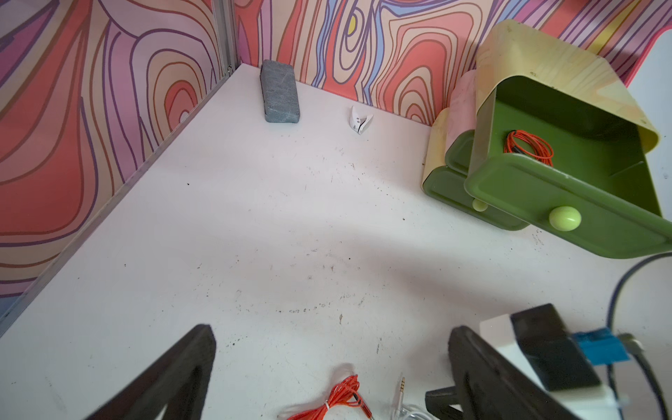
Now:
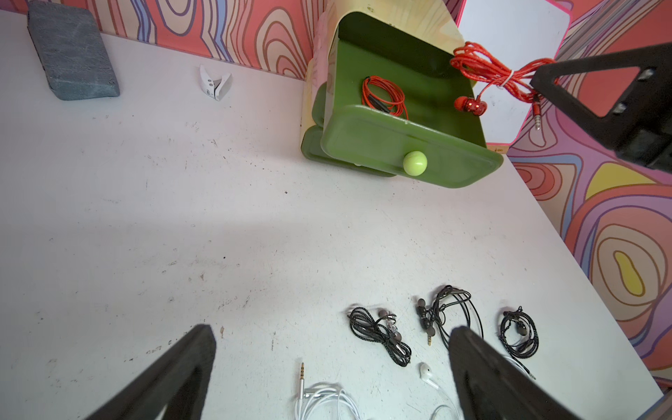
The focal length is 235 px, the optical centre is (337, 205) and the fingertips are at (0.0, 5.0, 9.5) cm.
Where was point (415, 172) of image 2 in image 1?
[564, 227]
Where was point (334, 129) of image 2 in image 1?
[486, 171]
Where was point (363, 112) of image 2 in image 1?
[523, 161]
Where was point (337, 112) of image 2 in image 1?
[494, 157]
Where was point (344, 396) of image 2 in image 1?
out of view
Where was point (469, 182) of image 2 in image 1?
[632, 254]
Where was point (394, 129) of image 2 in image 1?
[551, 181]
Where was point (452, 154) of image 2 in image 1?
[614, 218]
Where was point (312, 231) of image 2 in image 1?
[422, 260]
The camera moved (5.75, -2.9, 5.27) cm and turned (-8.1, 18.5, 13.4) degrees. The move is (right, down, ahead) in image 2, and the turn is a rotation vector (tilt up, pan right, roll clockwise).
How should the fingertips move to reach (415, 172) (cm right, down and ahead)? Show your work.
Match in image 1: (564, 227)
Lens distortion: small
With the camera's turn undone = (564, 227) rotated by (8.1, -18.5, -13.4) degrees = (447, 158)
Disparity in x = 447 - 415 = 32 px
Pixels from centre = 447 - 337 = 110 px
Depth = (focal length * move right - pixels from centre * move ahead) / disparity = (235 * 5.75 - 110 * 5.27) / 32 = (1351.25 - 579.7) / 32 = 771.55 / 32 = 24.1 cm
Right of the camera: about 8.0 cm
Down from the camera: about -3.2 cm
Offset = (right, down, depth) - fingertips = (8.0, -3.2, 24.1) - (0.0, 5.0, 9.5) = (8.0, -8.2, 14.6) cm
If I closed now, would that point be between the fingertips? no
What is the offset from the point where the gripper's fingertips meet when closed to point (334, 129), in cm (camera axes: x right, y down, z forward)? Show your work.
Match in image 1: (486, 171)
Lens distortion: small
With the camera's turn undone = (486, 171) rotated by (8.1, -18.5, -13.4) degrees = (385, 120)
Disparity in x = 385 - 334 = 51 px
Pixels from centre = 385 - 337 = 48 px
Depth = (focal length * move right - pixels from centre * move ahead) / disparity = (235 * 5.75 - 48 * 5.27) / 51 = (1351.25 - 252.96) / 51 = 1098.29 / 51 = 21.5 cm
Right of the camera: about -0.2 cm
Down from the camera: about -6.6 cm
Offset = (right, down, depth) - fingertips = (-0.2, -6.6, 21.5) - (0.0, 5.0, 9.5) = (-0.2, -11.6, 12.0) cm
If I closed now, would that point be between the fingertips? no
